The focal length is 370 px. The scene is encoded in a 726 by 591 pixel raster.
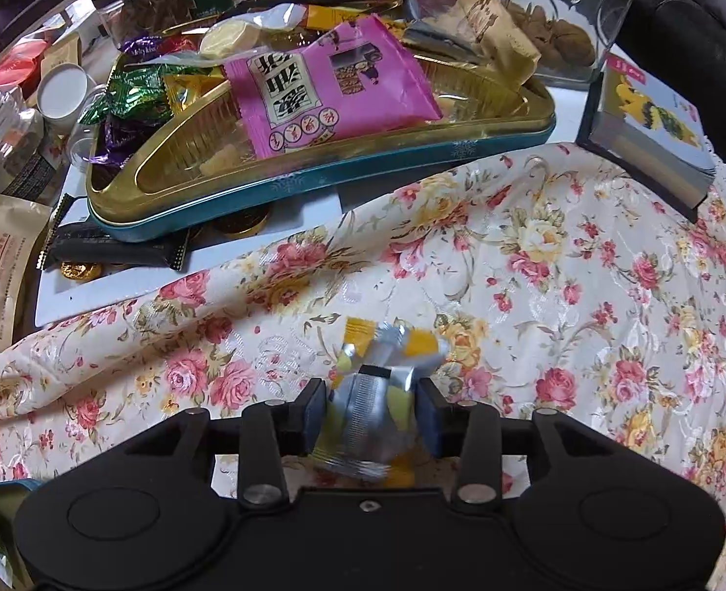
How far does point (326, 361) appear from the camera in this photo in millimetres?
179

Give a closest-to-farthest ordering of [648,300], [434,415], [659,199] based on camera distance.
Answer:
[434,415] < [648,300] < [659,199]

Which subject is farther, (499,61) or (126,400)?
(499,61)

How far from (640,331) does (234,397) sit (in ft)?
0.78

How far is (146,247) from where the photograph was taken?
17.4 centimetres

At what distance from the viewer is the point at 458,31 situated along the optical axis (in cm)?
19.9

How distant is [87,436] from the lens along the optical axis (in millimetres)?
165

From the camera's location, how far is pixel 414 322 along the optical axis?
18.4 centimetres

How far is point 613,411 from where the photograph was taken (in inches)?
6.28

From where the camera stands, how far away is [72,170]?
0.23 meters

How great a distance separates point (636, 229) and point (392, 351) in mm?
198

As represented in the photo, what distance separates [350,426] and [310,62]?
0.574ft

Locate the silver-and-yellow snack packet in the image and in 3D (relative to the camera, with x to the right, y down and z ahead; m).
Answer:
(375, 404), at (0.005, 0.043, 0.139)

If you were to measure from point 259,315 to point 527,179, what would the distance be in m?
0.17

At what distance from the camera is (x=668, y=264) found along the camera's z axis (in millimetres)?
188

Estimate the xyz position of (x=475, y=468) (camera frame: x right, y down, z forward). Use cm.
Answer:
(2.3, 3.5, 6.5)

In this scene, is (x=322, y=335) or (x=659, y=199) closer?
(x=322, y=335)

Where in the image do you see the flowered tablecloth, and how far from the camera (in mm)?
(588, 296), 183 mm

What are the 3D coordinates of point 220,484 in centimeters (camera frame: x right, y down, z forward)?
(-7.3, 9.5, 15.7)
